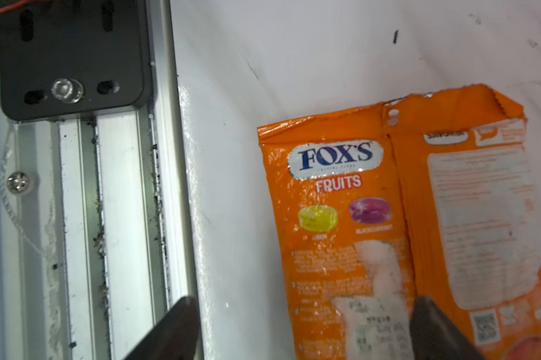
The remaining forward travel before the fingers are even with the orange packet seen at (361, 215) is 5.2cm.
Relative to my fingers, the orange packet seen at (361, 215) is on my right.
